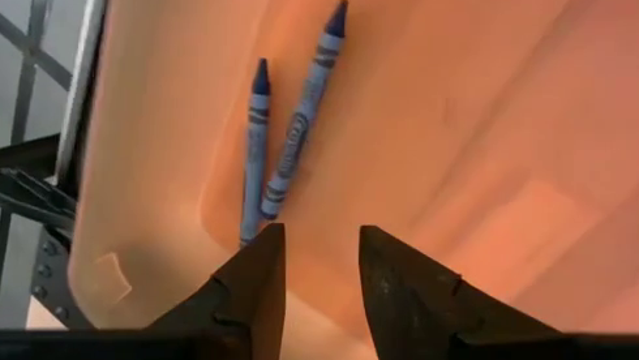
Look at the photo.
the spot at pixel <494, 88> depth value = 14 centimeters
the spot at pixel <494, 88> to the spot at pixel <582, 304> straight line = 8 centimeters
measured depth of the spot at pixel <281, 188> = 18 centimeters
